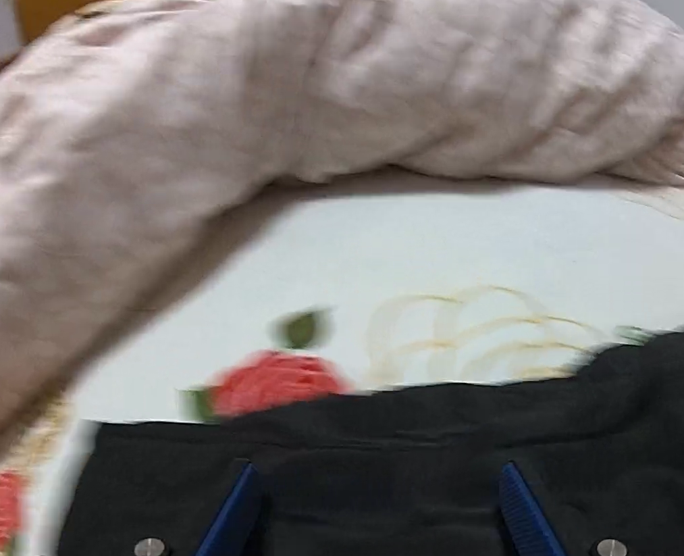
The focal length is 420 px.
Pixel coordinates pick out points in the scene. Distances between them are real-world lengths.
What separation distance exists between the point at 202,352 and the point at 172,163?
0.465 ft

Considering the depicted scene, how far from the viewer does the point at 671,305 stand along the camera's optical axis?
26.5 cm

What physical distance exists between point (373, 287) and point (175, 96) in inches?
8.34

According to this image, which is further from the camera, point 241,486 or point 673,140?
point 673,140

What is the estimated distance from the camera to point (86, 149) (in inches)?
9.33

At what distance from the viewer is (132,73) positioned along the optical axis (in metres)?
0.253

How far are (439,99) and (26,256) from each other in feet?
1.153

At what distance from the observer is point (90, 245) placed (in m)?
0.254

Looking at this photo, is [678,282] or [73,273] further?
[678,282]

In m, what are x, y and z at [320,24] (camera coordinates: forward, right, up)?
(0.330, -0.024, 0.234)

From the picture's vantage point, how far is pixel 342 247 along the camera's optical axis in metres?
0.350

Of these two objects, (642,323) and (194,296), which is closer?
(642,323)

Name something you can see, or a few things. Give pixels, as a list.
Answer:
- black garment (451, 431)

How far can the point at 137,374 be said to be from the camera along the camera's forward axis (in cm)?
27.4

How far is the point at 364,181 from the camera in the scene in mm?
434

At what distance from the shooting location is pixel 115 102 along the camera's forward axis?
24.5 cm

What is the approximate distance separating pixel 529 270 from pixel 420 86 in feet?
0.618

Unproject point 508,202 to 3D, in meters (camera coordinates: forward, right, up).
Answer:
(0.382, 0.160, 0.079)
